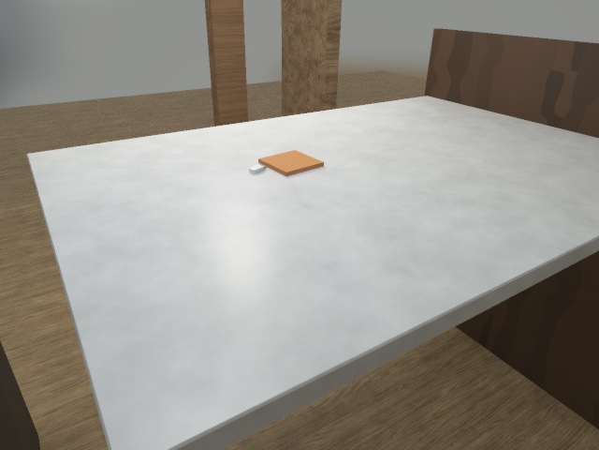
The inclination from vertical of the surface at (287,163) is 90 deg.
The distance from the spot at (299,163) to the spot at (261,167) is 3 in.
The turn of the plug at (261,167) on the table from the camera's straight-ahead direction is 40 deg.
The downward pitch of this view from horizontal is 28 deg.
